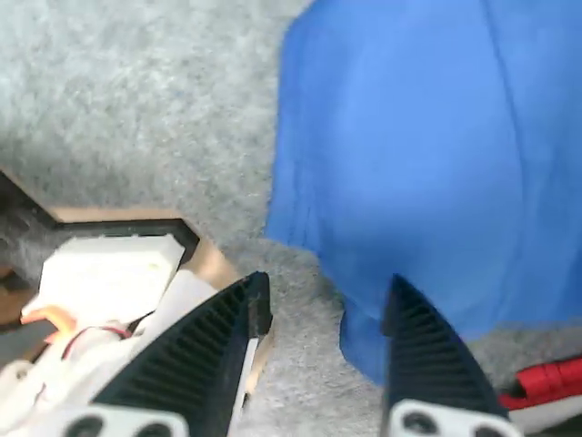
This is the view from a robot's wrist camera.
what depth is the surface at column 244, row 208 at
Measure in centimetres. Answer in JSON.
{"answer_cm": 16.9}
what depth is the surface at column 528, row 301 at
Measure in centimetres. Answer in JSON.
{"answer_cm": 17.7}
what depth is the surface at column 130, row 19 at
Measure in centimetres. Answer in JSON.
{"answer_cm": 13.6}
what depth is the surface at column 74, row 208 at
Measure in centimetres. Answer in JSON.
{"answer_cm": 17.8}
what depth is the surface at column 36, row 98 at
Measure in centimetres. Answer in JSON.
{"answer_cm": 15.4}
what depth is the surface at column 84, row 302 at
Measure in centimetres. Answer in JSON.
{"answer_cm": 18.1}
The surface at column 70, row 108 is how far from the camera (centimetres)? Answer in JSON.
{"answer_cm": 15.5}
